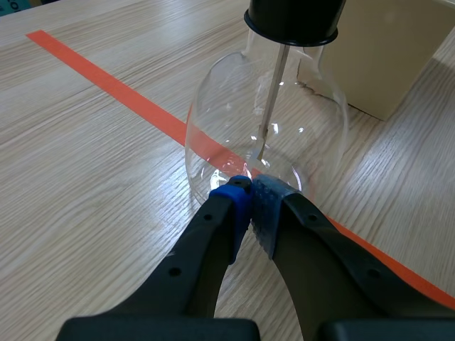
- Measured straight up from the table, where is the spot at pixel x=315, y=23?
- 12.2 centimeters
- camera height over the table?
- 16.7 centimeters
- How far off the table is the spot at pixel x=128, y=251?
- 0.0 centimeters
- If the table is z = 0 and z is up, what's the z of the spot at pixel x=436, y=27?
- 8.5 centimeters
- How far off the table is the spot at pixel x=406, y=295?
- 10.6 centimeters
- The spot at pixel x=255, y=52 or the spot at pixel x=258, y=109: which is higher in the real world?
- the spot at pixel x=255, y=52
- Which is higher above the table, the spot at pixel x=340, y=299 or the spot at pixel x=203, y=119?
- the spot at pixel x=340, y=299
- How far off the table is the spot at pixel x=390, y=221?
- 0.0 centimeters
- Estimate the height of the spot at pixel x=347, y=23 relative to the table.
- 6.8 centimeters
